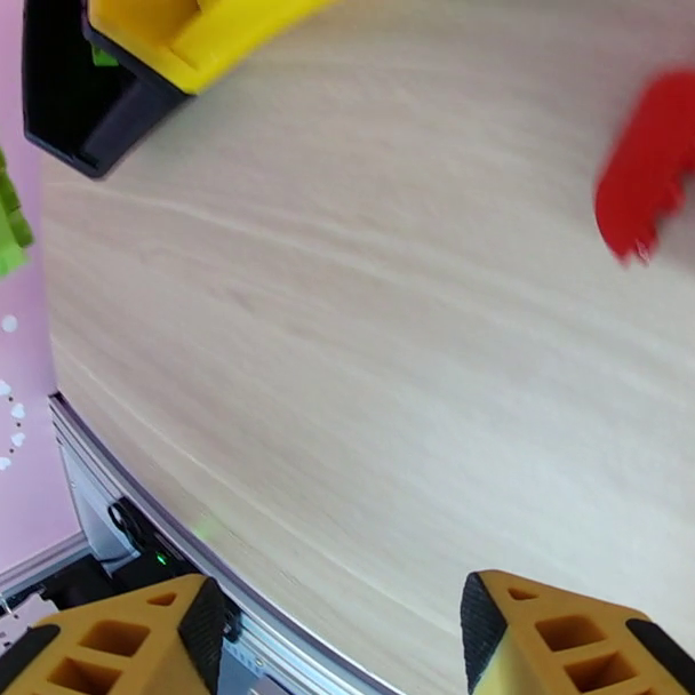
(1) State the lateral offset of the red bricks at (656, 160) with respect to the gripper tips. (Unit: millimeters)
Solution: right: 81
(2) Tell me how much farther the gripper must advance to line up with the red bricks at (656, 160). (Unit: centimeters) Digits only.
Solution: 5
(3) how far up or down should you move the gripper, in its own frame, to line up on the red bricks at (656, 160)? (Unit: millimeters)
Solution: up: 87
